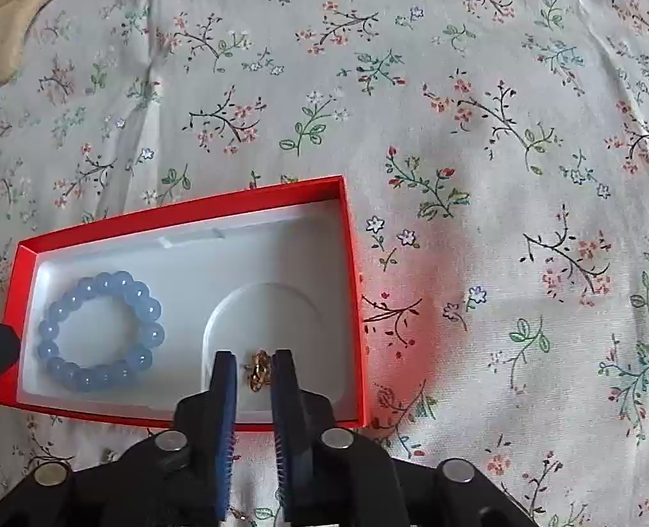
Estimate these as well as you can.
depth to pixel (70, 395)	6.0 inches.
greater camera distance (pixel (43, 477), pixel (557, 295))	Pixel (557, 295).
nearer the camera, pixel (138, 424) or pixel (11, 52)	Pixel (138, 424).
